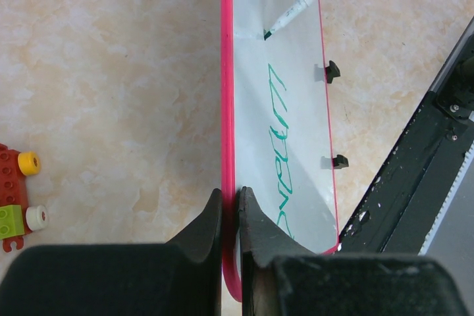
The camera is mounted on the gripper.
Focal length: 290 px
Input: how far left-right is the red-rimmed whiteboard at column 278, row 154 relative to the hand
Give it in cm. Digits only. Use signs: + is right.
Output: +3.3
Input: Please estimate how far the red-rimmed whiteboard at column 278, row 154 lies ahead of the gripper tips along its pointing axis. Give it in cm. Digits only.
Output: 5.4
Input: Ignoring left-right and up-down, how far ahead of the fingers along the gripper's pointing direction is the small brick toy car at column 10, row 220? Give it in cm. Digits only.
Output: 5.4
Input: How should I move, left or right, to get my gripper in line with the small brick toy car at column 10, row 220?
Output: left
